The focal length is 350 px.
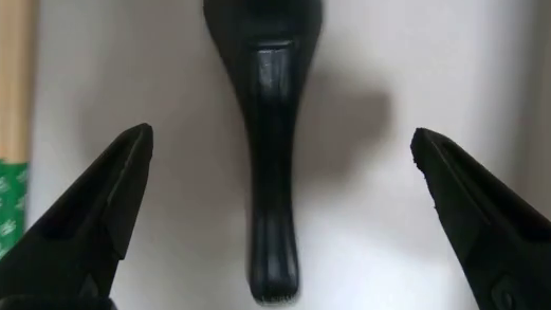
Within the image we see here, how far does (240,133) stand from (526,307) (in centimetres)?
12.7

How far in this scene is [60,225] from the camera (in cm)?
8.1

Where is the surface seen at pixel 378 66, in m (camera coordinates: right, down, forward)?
(0.049, -0.042, 0.165)

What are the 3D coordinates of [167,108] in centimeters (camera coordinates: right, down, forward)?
(-5.3, -2.3, 16.7)

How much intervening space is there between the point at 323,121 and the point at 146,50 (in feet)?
0.30

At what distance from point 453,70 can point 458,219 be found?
9.4 centimetres

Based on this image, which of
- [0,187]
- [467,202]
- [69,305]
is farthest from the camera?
[0,187]

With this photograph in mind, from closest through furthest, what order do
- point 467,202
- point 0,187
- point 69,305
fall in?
point 69,305, point 467,202, point 0,187

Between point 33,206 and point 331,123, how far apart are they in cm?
15.6

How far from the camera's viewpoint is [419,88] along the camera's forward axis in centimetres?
17.1

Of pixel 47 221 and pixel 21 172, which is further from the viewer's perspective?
pixel 21 172

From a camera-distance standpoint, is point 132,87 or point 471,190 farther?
point 132,87

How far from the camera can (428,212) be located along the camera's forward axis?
7.28 inches

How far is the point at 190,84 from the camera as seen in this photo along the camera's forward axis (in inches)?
6.53

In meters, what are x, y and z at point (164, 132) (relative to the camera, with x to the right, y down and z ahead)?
(-0.055, -0.011, 0.168)

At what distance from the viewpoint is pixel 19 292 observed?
0.07 m

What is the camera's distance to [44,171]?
0.550 ft

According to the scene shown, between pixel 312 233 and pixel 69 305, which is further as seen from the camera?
pixel 312 233

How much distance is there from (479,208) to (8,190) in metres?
0.19

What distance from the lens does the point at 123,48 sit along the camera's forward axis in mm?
159

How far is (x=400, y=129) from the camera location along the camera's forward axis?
0.581ft

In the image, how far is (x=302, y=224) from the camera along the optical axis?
0.18 meters

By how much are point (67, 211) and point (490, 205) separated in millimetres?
107
